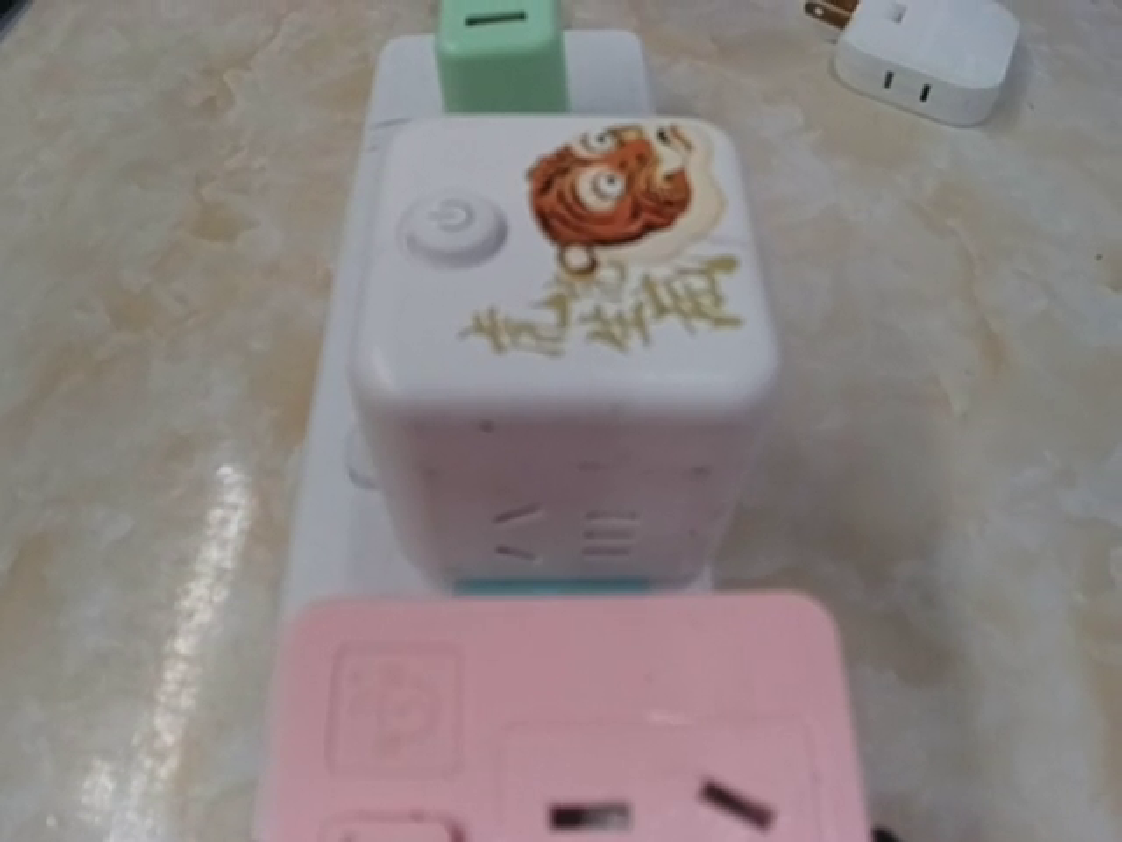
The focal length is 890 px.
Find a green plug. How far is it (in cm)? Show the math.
Location: (500, 51)
Edge pixels: (437, 56), (563, 56)
Apparent size = 563 − 437 = 126 px
True size ≈ 2.5 cm
Depth = focal length × true size ÷ apparent size = 890 × 2.5 ÷ 126 = 17.7 cm
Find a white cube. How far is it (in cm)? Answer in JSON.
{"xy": [567, 351], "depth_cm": 10.6}
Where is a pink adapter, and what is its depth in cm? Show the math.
Location: (644, 718)
Edge pixels: (274, 717), (849, 717)
Apparent size = 849 − 274 = 575 px
True size ≈ 5.6 cm
Depth = focal length × true size ÷ apparent size = 890 × 5.6 ÷ 575 = 8.7 cm
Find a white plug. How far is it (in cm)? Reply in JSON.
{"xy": [933, 60], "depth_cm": 26.2}
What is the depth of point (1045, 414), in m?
0.205
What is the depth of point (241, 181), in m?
0.260
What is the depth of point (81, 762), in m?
0.166
